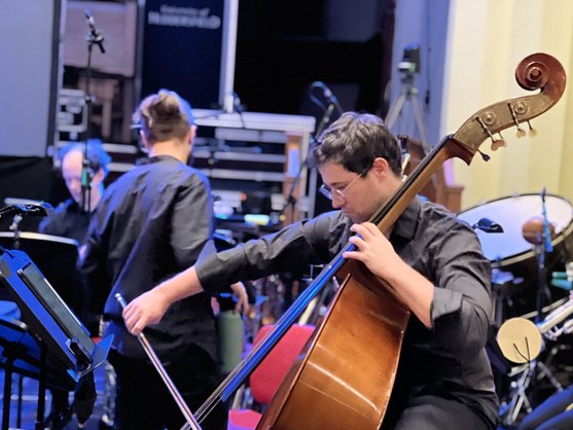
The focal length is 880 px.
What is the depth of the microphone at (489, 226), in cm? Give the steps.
Edges: (473, 223), (503, 232)
Actual span parallel to the image plane ≈ 10.6 cm
Span in the image = √((503 − 473)² + (232 − 223)²) = 31 px
Depth = focal length × actual span ÷ span in the image = 880 × 10.6 ÷ 31 = 300.9 cm
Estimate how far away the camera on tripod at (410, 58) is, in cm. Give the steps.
Edges: (408, 44), (408, 76)
Actual span parallel to the image plane ≈ 23.5 cm
Span in the image = 76 − 44 = 32 px
Depth = focal length × actual span ÷ span in the image = 880 × 23.5 ÷ 32 = 646.2 cm
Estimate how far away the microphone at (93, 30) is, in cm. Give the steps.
Edges: (86, 11), (104, 53)
Actual span parallel to the image plane ≈ 24.7 cm
Span in the image = √((104 − 86)² + (53 − 11)²) = 46 px
Depth = focal length × actual span ÷ span in the image = 880 × 24.7 ÷ 46 = 472.5 cm
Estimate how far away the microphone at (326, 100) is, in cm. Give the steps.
Edges: (310, 84), (341, 114)
Actual span parallel to the image plane ≈ 27.3 cm
Span in the image = √((341 − 310)² + (114 − 84)²) = 43 px
Depth = focal length × actual span ÷ span in the image = 880 × 27.3 ÷ 43 = 558.7 cm
